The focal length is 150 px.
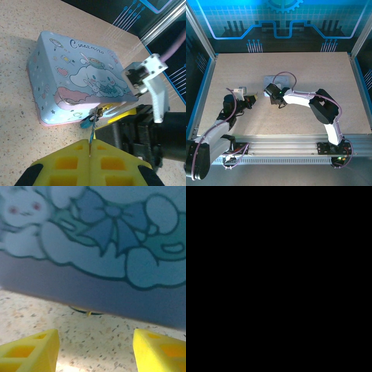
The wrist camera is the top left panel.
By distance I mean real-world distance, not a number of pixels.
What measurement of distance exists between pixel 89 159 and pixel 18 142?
0.515 ft

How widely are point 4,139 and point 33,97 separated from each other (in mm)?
76

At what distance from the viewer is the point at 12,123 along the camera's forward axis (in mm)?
197

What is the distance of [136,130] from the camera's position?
0.169 m

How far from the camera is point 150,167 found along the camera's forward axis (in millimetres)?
63

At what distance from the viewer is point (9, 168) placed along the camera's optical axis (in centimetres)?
16.8

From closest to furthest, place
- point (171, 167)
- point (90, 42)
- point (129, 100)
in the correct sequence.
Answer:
1. point (129, 100)
2. point (171, 167)
3. point (90, 42)

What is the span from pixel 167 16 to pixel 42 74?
0.819m

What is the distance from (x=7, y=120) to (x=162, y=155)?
7.78 inches

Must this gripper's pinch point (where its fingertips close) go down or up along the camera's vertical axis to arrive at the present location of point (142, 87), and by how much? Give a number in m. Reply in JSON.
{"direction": "up", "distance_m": 0.040}

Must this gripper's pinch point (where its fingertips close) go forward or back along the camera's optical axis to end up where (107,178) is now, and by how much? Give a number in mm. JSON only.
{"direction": "back", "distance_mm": 34}

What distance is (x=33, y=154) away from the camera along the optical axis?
192 mm

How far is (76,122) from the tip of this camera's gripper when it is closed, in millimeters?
173

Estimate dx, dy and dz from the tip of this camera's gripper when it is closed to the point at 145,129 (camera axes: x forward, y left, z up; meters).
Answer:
(0.063, -0.056, -0.004)

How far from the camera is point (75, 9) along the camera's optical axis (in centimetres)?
53.8

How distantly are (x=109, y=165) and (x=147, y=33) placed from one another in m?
0.915

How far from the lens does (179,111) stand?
23.73 inches

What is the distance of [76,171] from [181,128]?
0.143 m

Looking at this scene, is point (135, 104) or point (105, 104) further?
point (135, 104)

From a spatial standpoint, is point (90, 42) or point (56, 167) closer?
point (56, 167)

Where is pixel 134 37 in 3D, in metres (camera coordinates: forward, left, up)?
(0.805, -0.219, 0.293)

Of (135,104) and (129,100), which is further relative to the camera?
(135,104)

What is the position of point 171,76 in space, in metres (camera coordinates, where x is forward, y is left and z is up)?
(0.800, -0.409, 0.085)

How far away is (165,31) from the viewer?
0.823 meters

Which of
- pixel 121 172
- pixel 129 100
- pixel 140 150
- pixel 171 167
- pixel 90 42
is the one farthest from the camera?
pixel 90 42

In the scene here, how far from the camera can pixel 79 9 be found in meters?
0.567

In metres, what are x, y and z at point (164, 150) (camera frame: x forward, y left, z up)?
(0.169, -0.080, -0.064)
